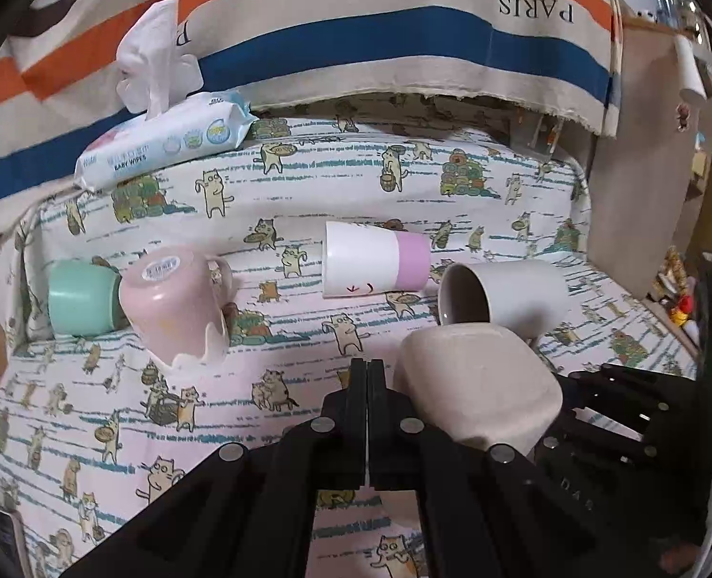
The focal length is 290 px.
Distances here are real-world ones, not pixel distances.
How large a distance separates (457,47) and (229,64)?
0.862 feet

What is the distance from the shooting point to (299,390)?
0.712 ft

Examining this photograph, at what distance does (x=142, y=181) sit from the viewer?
0.238 m

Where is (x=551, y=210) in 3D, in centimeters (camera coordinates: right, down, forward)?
(33.9, -13.8, 41.5)

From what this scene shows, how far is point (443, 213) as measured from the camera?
1.185 ft

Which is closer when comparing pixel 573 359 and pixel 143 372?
pixel 143 372

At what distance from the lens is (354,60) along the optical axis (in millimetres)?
269

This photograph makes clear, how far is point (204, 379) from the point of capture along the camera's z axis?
0.217 metres

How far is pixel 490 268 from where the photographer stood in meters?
0.220

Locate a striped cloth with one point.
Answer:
[366,35]

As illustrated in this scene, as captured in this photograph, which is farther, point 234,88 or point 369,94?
point 369,94

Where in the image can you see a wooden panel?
(653, 162)

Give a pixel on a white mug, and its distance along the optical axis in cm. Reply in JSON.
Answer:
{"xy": [509, 292], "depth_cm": 20.5}

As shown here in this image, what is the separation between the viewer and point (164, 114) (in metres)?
0.218

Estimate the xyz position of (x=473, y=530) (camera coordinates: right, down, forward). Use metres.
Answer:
(0.023, 0.049, 0.040)

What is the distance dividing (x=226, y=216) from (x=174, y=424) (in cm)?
20.7

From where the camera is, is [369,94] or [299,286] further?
[369,94]

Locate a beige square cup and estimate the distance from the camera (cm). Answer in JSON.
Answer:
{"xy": [476, 393], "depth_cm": 9.1}

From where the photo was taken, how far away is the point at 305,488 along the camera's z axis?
5.5 cm

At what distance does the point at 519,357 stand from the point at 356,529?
13.5 cm

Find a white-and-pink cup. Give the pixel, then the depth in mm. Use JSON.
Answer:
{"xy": [374, 263], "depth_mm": 275}

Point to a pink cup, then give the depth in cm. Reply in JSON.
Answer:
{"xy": [175, 306], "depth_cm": 17.9}

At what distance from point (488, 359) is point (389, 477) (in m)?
0.065
